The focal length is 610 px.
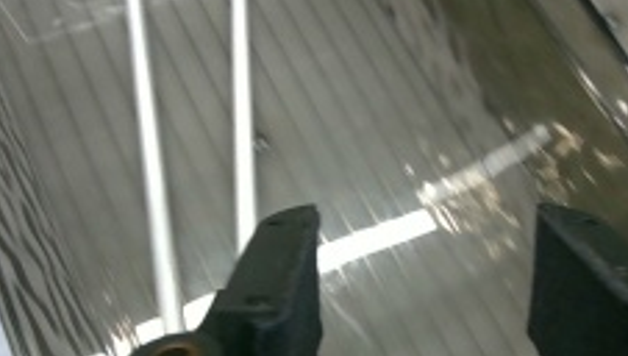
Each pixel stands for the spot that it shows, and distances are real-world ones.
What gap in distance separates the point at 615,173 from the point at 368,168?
0.091m

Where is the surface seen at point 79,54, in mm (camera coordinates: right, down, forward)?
(-87, -46, 240)

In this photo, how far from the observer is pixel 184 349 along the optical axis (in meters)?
0.072

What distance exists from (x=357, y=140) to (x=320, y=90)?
25mm

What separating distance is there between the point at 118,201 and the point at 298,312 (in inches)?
5.99

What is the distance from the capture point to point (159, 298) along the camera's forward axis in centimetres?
20.4

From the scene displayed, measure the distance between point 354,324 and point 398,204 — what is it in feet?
0.156

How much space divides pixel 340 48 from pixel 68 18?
10.5cm

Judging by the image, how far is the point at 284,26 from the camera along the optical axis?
0.822 ft

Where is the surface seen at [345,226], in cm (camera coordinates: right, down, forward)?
(1.2, 1.8, 21.9)

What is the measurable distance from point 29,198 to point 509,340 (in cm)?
16.4

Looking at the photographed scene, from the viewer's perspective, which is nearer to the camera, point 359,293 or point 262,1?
point 359,293

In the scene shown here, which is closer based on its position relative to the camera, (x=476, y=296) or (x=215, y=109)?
(x=476, y=296)

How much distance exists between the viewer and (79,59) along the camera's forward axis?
0.784 ft

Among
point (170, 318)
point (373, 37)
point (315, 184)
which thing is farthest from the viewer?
point (373, 37)

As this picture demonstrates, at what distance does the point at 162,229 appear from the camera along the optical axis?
21.2 cm

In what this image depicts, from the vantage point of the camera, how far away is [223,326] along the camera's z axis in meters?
0.075

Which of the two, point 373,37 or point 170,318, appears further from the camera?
point 373,37

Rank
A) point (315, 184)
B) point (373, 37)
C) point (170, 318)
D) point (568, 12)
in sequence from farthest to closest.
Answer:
point (373, 37) > point (315, 184) > point (170, 318) > point (568, 12)

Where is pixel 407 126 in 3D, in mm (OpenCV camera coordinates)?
(37, -20, 236)

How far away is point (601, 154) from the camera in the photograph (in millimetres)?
167

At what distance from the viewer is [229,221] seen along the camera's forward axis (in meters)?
0.216

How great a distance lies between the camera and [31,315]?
141mm
